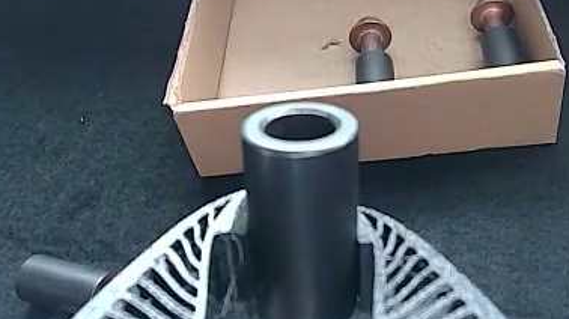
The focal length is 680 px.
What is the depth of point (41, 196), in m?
0.317
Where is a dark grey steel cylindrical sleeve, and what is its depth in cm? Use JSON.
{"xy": [300, 146], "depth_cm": 11.4}
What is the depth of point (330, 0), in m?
0.393
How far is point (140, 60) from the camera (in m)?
0.387
